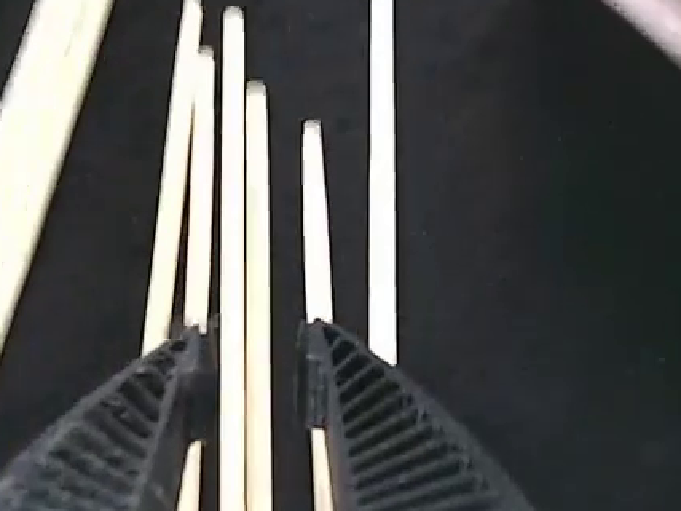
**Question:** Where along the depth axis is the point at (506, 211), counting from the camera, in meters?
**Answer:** 0.188 m

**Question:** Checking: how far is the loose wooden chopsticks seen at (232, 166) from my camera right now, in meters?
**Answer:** 0.185 m

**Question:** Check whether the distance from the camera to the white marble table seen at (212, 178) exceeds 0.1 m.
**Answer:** not in view

